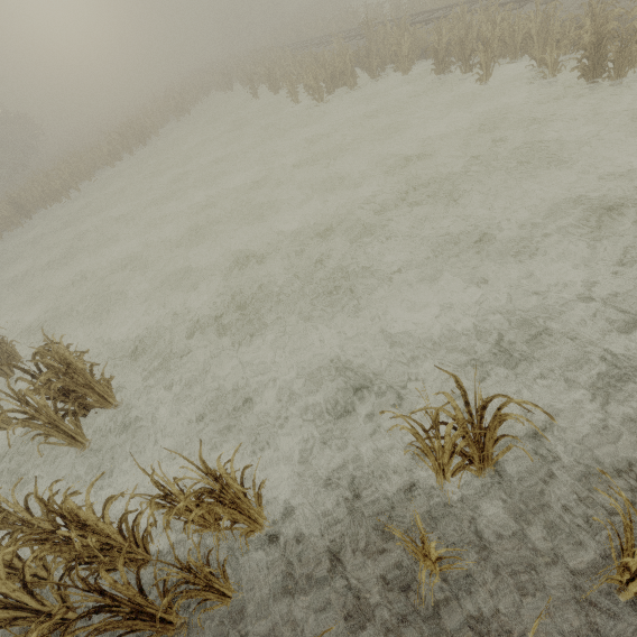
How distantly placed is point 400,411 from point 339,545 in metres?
1.77

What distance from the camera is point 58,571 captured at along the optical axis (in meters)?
5.00

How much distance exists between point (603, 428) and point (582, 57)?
9.60m

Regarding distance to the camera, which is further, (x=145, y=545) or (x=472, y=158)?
(x=472, y=158)

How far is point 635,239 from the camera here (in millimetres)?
5656

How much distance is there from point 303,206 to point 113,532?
8.73 metres

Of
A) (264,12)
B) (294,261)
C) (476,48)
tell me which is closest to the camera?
(294,261)

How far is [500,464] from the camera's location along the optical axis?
13.5 feet

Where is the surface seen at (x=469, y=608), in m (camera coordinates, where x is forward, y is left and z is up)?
(3.41, -1.35, -2.60)

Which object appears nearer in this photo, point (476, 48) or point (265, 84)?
point (476, 48)

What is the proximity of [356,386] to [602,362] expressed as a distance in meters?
3.07

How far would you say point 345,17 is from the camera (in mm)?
26190

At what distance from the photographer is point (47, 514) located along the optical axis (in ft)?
17.2

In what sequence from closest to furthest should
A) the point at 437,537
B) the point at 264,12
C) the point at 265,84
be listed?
the point at 437,537
the point at 265,84
the point at 264,12

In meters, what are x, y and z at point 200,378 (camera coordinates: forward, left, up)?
(6.80, 2.27, -1.13)

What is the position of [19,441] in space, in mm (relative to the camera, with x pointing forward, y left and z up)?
(7297, 6214, -2539)

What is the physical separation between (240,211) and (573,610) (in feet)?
37.8

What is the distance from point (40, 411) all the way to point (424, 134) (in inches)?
468

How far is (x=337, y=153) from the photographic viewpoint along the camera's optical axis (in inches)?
488

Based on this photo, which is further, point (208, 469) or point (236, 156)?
point (236, 156)

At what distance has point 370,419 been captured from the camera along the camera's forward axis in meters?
5.03
